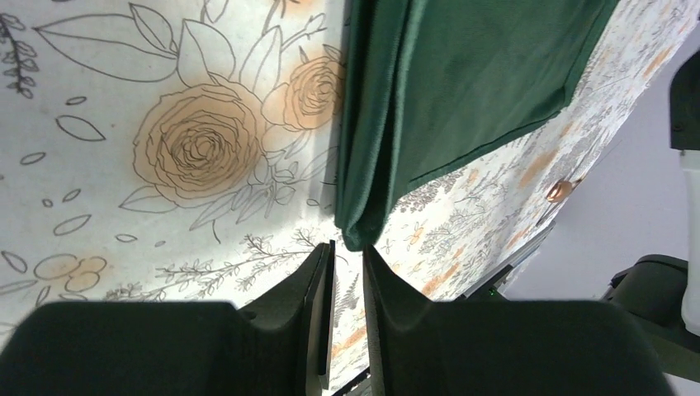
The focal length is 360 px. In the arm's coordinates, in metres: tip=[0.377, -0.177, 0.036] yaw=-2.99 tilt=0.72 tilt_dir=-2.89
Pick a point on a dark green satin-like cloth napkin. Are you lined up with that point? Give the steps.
Dark green satin-like cloth napkin: pixel (465, 66)
Spot straight below the gripper: (313, 215)
Gap right in the picture ≈ 0.083 m
Gap up in the picture ≈ 0.048 m
Picture right, in the arm's axes = (cos(yaw), sin(yaw)) = (cos(-2.99), sin(-2.99)) = (-0.989, -0.151)
Picture up, in the arm's axes = (-sin(yaw), cos(yaw)) = (0.151, -0.989)
Move = gap right × picture right + gap up × picture up = 0.083 × (-0.989, -0.151) + 0.048 × (0.151, -0.989) = (-0.075, -0.060) m
Goal = tip + move = (0.377, -0.177) + (-0.075, -0.060) = (0.302, -0.237) m
Length of the move = √((-0.075)² + (-0.060)²) = 0.096 m
Lined up (within 0.02 m)? 0.096 ≥ 0.02, so no
